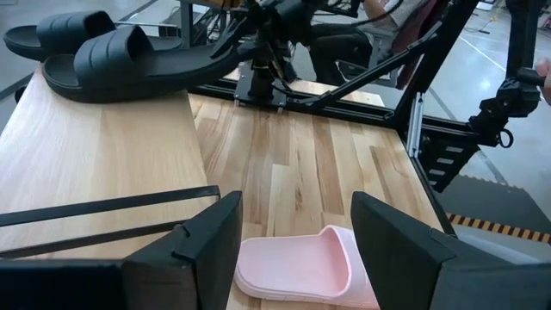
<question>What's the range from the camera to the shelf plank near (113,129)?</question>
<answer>roughly 12.8 in</answer>
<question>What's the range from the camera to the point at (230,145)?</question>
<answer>roughly 22.3 in</answer>
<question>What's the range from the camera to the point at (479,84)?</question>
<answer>roughly 130.7 in</answer>
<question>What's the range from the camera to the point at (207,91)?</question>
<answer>roughly 27.1 in</answer>
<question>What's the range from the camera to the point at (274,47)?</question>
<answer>roughly 16.3 in</answer>
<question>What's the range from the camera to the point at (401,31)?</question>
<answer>roughly 69.9 in</answer>
